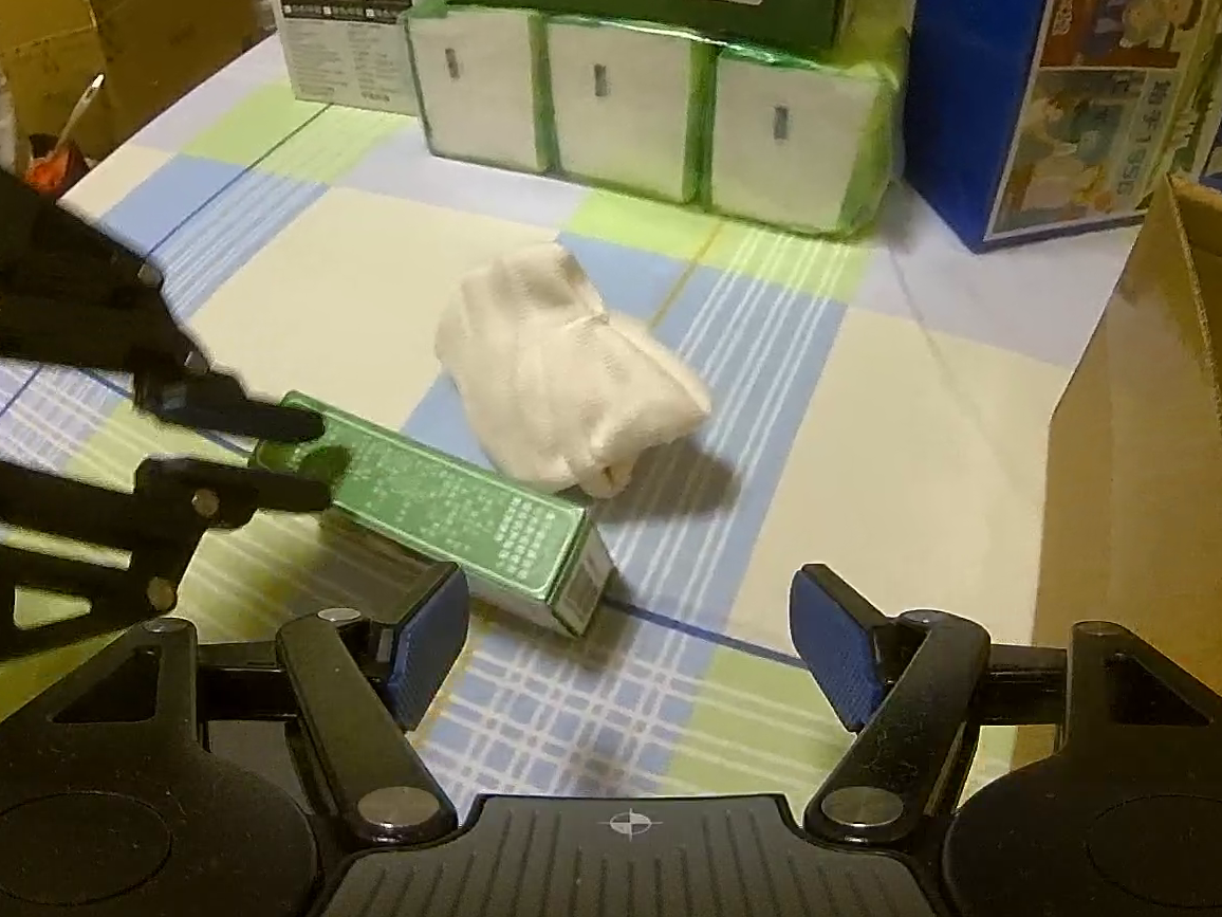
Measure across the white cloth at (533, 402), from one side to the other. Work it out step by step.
Real span ≈ 6.6 cm
Edge pixels: (486, 452), (618, 313)
Span in pixels = √((618 - 486)² + (452 - 313)²) = 192 px
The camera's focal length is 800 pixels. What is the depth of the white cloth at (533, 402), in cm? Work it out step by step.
Depth = focal length × real span / span in pixels = 800 × 6.6 / 192 = 27.5 cm
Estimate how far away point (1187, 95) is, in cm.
33.4
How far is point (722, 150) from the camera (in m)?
0.37
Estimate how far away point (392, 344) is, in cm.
34.1
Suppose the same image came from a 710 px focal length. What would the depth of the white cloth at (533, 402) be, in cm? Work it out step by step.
Depth = focal length × real span / span in pixels = 710 × 6.6 / 192 = 24.4 cm
